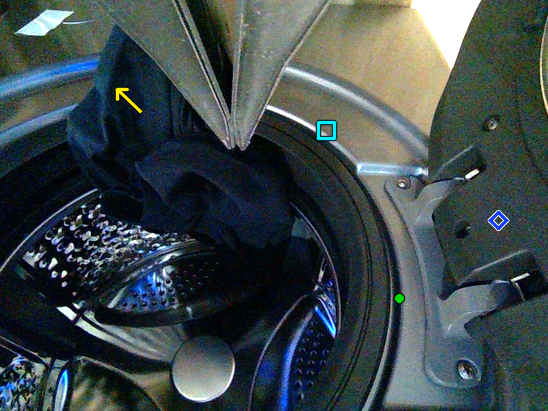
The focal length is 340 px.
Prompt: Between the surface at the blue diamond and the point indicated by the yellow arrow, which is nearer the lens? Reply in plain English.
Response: Pretty sure it's the surface at the blue diamond.

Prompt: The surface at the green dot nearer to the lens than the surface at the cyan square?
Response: yes

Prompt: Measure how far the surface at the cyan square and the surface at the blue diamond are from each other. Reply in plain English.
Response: 175 mm or so.

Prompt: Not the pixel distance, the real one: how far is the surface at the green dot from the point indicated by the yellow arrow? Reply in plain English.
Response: Straight line: 295 mm.

